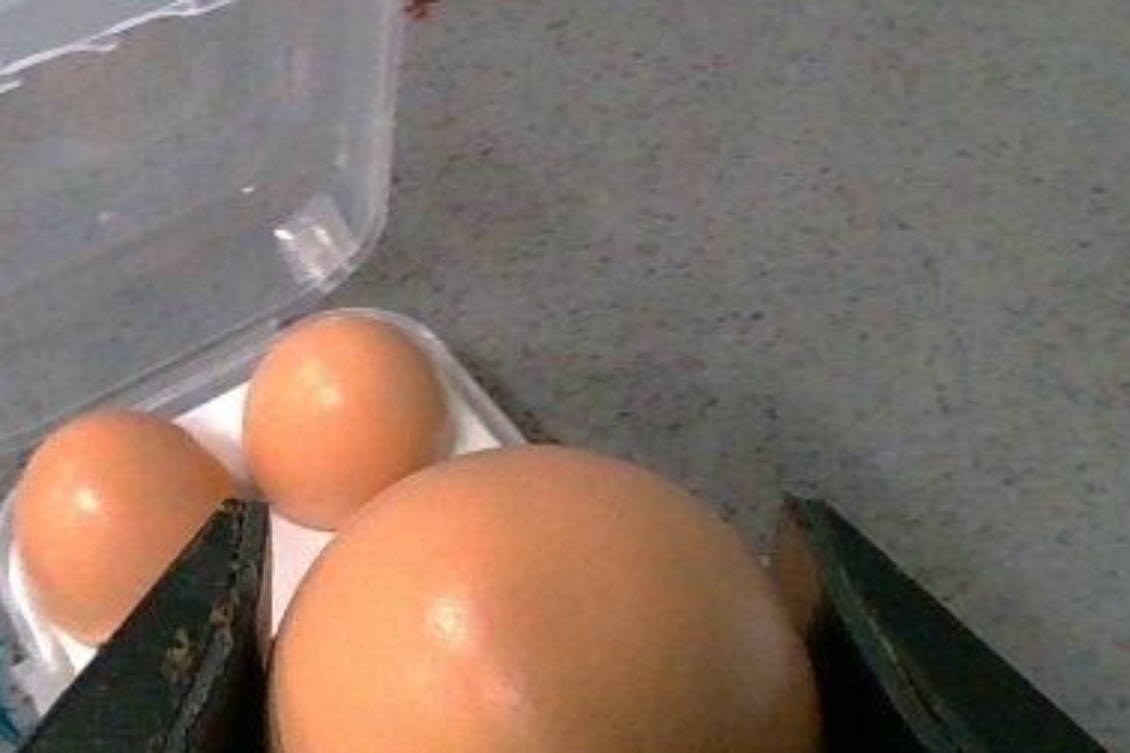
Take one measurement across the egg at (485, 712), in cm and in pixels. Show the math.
Real size ≈ 3.7 cm
Opposite edges: (270, 712), (817, 712)
Size in pixels = 817 - 270 = 547 px
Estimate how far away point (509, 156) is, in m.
0.357
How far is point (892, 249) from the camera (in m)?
0.321
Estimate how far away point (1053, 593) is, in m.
0.248
